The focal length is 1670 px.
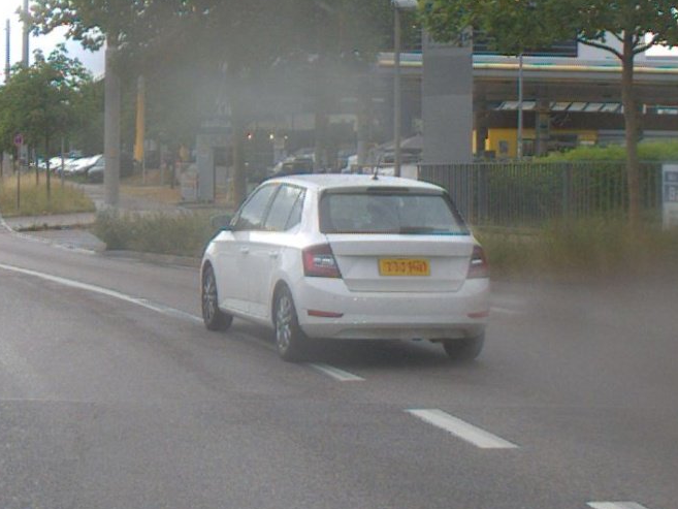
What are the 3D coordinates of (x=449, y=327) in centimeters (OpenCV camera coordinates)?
(82, 52, 1279)

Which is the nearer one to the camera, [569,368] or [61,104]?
[569,368]

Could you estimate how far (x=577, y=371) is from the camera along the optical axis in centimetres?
1320

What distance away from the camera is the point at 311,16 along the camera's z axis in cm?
3064

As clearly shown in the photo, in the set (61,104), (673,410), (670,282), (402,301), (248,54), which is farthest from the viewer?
(61,104)

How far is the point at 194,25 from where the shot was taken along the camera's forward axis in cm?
2908

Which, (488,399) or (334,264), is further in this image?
(334,264)

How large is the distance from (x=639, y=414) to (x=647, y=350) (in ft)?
12.9

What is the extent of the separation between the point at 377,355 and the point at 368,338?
75 cm

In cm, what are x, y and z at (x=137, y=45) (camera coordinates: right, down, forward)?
(-395, -393, 3260)

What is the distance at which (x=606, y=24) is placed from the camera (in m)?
22.5

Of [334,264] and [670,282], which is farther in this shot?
[670,282]

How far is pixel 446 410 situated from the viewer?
1091cm

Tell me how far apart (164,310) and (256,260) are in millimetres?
3541

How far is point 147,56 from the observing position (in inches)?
1291

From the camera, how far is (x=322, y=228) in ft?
42.8

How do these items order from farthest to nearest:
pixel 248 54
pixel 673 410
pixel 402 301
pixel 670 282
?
pixel 248 54 > pixel 670 282 > pixel 402 301 > pixel 673 410

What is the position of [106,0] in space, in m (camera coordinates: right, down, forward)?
(-4.47, -4.67, 31.83)

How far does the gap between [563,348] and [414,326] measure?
255 cm

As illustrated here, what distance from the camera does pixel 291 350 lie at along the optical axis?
14298 millimetres

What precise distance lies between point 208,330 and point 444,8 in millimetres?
8613

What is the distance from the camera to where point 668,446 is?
31.9ft

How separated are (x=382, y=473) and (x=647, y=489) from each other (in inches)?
50.1
